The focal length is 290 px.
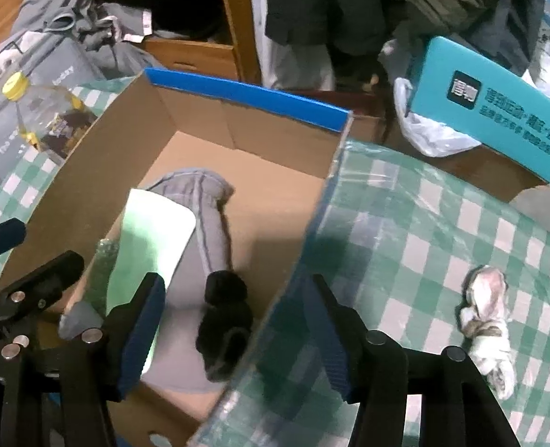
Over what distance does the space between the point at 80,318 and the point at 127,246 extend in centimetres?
8.7

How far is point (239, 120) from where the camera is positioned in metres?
0.278

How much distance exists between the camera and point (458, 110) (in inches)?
14.40

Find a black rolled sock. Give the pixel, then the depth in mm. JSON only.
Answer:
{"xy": [224, 322], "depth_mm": 202}

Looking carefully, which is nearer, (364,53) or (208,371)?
(208,371)

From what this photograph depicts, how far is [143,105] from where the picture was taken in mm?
282

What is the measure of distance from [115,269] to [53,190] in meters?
0.101

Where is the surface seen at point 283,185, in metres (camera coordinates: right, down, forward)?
(0.010, -0.042, 0.315)

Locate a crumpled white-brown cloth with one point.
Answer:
[486,322]

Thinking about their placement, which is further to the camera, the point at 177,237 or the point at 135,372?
the point at 177,237

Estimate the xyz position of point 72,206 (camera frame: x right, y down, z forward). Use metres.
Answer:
(-0.203, -0.015, 0.242)

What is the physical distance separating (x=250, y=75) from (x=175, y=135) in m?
0.494

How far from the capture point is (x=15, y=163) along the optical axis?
1.160 feet

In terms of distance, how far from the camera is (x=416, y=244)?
0.274 m

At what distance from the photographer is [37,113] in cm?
20.9

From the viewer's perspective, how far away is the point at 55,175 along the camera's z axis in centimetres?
21.1

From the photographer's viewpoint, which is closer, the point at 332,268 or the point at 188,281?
the point at 188,281

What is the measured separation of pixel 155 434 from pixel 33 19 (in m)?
0.942

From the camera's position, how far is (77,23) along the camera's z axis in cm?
53.6
